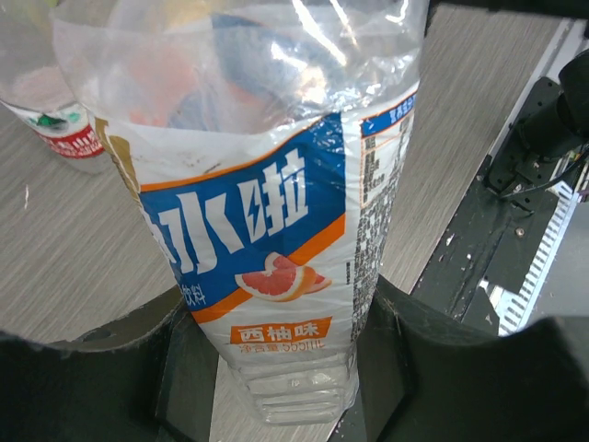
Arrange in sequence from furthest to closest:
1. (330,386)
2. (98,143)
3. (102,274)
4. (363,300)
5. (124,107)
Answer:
(102,274) → (98,143) → (330,386) → (363,300) → (124,107)

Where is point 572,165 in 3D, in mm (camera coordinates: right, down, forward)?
(348, -72, 448)

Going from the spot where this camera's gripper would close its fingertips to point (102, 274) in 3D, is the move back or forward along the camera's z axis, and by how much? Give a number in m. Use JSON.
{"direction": "forward", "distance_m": 0.192}

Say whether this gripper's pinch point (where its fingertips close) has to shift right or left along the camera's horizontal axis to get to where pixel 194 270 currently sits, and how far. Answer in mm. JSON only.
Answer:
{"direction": "left", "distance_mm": 19}

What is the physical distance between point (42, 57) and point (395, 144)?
25.9cm

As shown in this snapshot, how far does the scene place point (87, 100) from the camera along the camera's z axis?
0.06 m

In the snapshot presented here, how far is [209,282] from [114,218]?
31.9cm

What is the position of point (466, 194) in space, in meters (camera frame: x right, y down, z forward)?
(0.204, -0.034, 0.430)

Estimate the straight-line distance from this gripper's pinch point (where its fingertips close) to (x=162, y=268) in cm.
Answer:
24.0

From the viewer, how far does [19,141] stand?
36.2 cm

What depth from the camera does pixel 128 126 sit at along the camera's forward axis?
6.1 cm

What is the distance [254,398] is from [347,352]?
46 mm

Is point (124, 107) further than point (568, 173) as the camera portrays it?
No

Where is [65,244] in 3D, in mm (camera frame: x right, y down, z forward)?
(-220, 21, 343)

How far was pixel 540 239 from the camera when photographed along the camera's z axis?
427mm

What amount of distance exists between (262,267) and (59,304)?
1.096 feet

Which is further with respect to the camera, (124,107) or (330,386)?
(330,386)

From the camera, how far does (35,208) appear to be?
0.35 metres

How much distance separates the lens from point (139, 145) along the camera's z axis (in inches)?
2.44

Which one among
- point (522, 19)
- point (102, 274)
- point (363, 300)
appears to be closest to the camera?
point (363, 300)

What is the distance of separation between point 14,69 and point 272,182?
24.4 cm

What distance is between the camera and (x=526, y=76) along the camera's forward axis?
498mm

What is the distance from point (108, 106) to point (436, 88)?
483 millimetres

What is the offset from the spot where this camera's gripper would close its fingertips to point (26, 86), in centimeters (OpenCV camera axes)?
(-17.0, -10.7, 8.1)

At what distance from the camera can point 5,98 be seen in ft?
0.78

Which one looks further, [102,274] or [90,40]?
[102,274]

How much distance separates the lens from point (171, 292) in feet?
0.35
